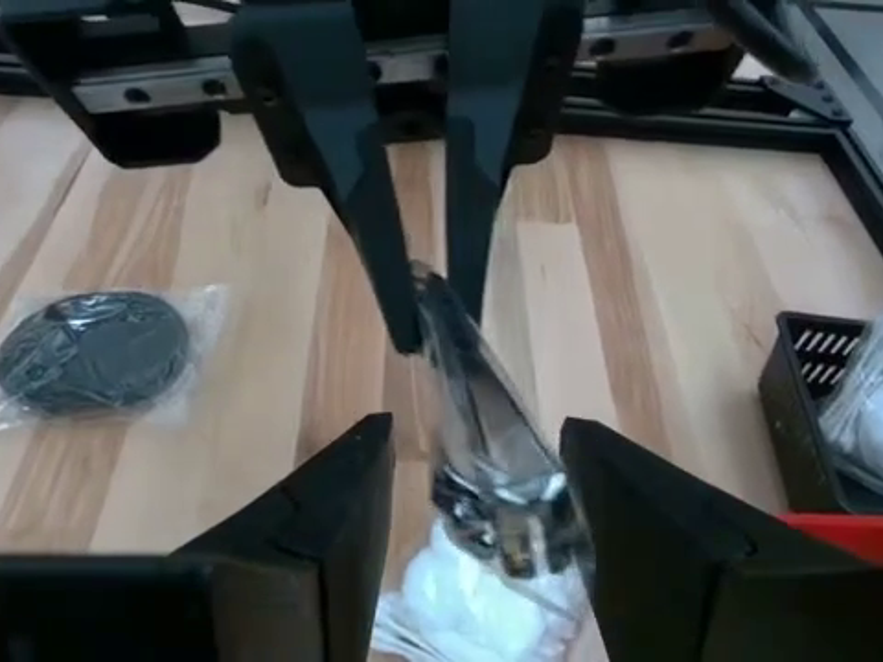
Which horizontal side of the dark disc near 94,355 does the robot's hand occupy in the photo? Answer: right
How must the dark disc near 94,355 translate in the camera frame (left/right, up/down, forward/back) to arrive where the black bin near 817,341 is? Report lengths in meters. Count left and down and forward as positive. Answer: -0.390, -0.008, 0.014
